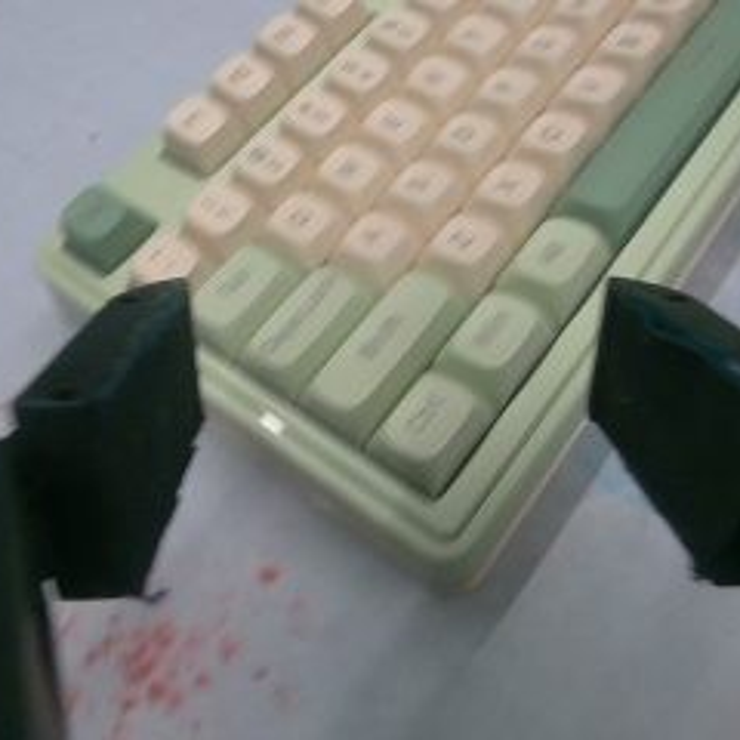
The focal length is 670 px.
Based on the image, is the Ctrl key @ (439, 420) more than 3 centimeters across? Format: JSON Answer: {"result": false}
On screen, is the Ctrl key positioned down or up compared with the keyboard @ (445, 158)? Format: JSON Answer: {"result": "down"}
